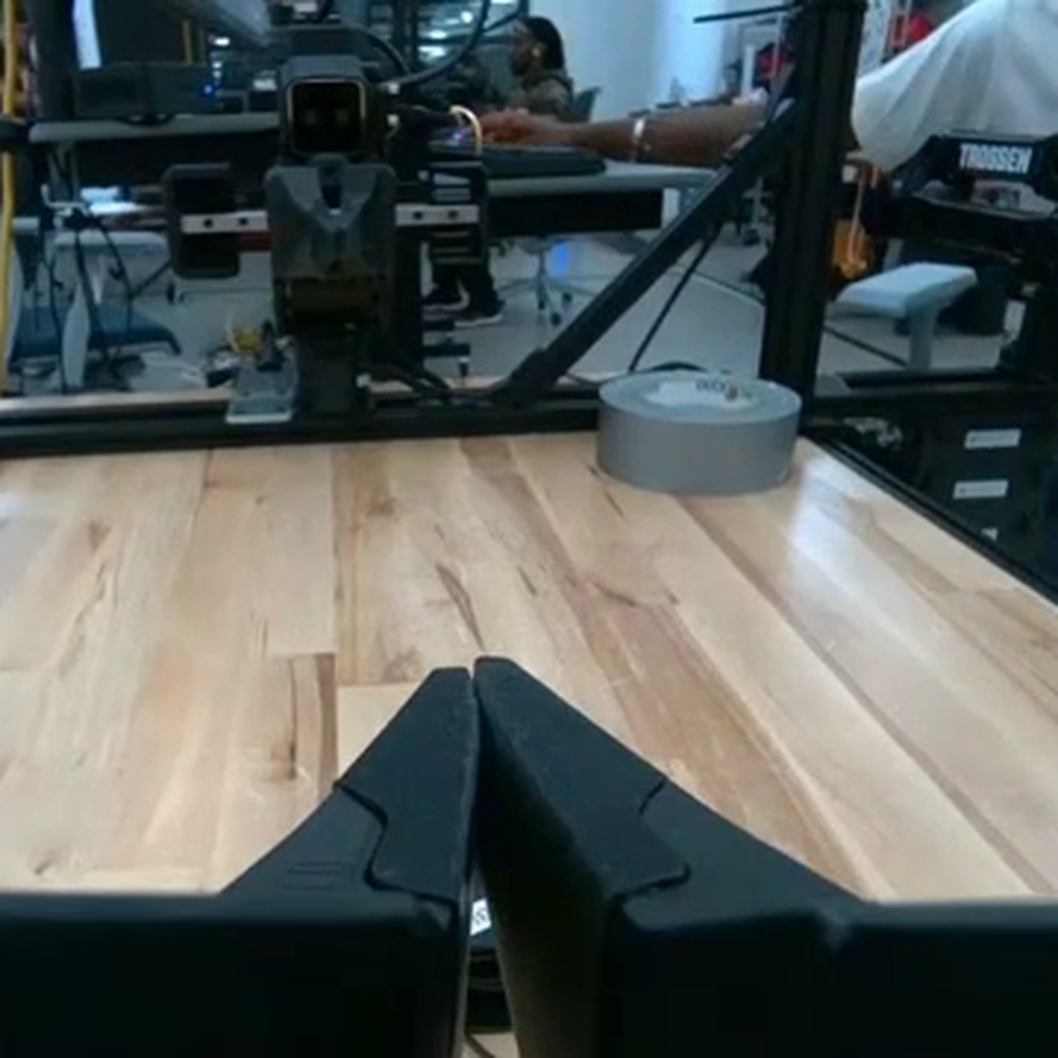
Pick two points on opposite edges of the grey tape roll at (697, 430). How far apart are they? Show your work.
Actual size ≈ 12.9 cm
Opposite edges: (601, 426), (794, 440)
Size in the image = √((794 - 601)² + (440 - 426)²) = 194 px
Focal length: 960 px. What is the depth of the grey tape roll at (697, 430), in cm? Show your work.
Depth = focal length · actual size / size in the image = 960 · 12.9 / 194 = 63.8 cm
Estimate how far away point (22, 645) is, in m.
0.477
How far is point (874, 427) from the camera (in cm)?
79.2
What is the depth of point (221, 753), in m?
0.396
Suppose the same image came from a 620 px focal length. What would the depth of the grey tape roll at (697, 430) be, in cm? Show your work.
Depth = focal length · actual size / size in the image = 620 · 12.9 / 194 = 41.2 cm
